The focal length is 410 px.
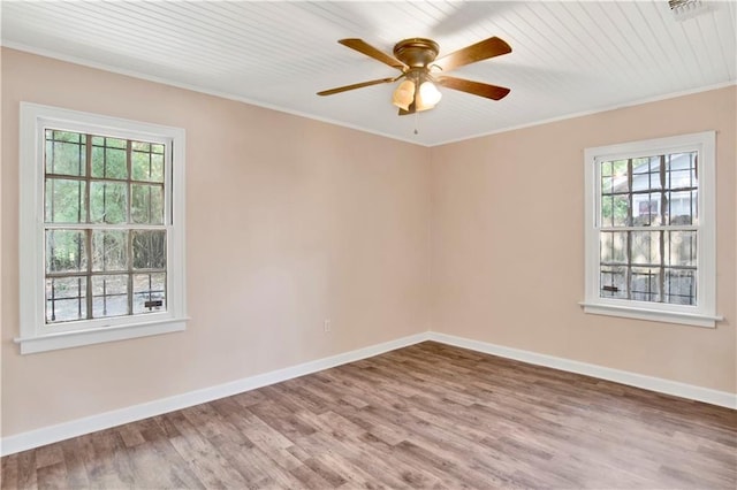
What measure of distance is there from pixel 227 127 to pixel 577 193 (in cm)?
344

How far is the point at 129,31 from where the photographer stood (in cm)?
246

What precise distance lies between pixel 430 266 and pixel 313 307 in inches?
76.1

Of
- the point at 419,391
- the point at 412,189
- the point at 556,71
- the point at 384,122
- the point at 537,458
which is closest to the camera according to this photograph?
the point at 537,458

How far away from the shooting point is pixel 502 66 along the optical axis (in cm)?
294

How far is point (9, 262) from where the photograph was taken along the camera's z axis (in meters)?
2.62

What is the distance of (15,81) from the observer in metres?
2.62

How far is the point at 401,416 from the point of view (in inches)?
125

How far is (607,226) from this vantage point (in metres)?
4.04

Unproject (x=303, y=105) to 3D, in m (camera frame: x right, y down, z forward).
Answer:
(-0.61, -1.32, 3.85)

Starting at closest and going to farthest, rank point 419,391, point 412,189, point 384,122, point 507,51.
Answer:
point 507,51
point 419,391
point 384,122
point 412,189

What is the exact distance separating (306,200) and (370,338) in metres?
1.79

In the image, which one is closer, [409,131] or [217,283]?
[217,283]

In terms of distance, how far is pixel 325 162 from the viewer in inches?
169

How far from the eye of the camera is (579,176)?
13.5 ft

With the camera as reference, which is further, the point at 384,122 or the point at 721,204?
the point at 384,122

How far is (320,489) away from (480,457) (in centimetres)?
103

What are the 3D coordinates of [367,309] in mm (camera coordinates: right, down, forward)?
(-7, 758, 4773)

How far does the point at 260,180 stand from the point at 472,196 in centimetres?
260

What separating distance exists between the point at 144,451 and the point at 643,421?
139 inches

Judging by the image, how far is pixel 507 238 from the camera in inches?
186

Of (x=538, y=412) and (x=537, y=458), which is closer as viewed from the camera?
(x=537, y=458)

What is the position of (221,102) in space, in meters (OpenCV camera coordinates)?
(-1.27, -1.23, 3.54)
